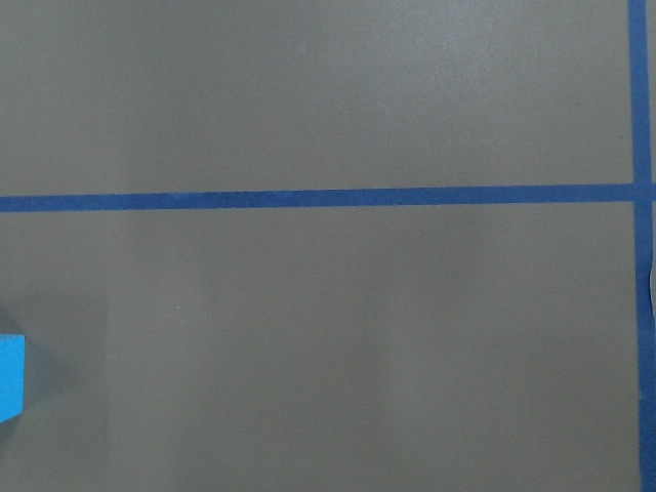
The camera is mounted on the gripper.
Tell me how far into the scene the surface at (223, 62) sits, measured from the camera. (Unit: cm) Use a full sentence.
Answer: The surface at (223, 62) lies at roughly 28.8 cm from the camera.
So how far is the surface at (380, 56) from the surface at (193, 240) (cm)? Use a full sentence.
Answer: The Euclidean distance from the surface at (380, 56) to the surface at (193, 240) measures 15.7 cm.
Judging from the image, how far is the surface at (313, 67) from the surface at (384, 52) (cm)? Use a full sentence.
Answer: A straight line from the surface at (313, 67) to the surface at (384, 52) would be 4.3 cm long.
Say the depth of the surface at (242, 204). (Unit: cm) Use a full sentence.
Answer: The surface at (242, 204) is at a depth of 28.5 cm.
